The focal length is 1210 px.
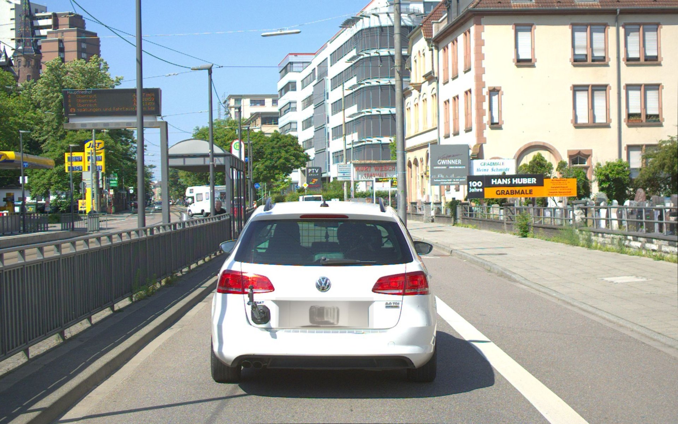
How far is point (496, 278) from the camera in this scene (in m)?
21.9

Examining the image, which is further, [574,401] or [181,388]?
[181,388]

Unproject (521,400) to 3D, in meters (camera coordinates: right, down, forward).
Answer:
(1.35, 1.40, 8.85)

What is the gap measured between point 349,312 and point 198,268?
14511mm

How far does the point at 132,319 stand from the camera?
544 inches

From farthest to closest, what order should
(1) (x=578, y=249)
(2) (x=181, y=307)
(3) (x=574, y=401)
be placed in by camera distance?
(1) (x=578, y=249) > (2) (x=181, y=307) > (3) (x=574, y=401)

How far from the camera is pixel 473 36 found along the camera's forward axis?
6992 centimetres

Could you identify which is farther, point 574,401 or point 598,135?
point 598,135

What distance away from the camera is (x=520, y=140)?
66324mm

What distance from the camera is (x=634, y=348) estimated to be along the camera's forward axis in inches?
474

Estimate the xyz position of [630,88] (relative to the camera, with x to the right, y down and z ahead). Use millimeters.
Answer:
(16205, -6518, 66701)

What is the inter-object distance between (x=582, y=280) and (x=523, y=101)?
46120 mm

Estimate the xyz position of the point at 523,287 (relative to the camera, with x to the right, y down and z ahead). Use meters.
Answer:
(3.09, 1.31, 20.03)

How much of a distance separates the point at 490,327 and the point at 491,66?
52863 mm

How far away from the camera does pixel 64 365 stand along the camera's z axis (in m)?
10.0

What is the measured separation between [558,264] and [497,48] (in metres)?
43.4

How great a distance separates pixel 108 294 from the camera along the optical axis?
13.8 m

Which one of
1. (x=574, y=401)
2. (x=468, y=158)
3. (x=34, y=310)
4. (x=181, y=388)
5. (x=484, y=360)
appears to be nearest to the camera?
(x=574, y=401)

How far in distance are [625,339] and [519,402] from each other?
14.2 feet

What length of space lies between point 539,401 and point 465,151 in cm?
5792

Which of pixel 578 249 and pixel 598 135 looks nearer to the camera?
pixel 578 249

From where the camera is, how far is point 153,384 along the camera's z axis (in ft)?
31.3

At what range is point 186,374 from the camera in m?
10.0
